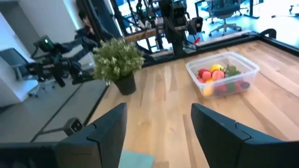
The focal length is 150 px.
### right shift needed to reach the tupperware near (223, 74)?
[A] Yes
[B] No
[A] Yes

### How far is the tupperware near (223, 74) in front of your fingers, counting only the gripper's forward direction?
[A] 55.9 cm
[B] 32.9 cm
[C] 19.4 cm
[B] 32.9 cm

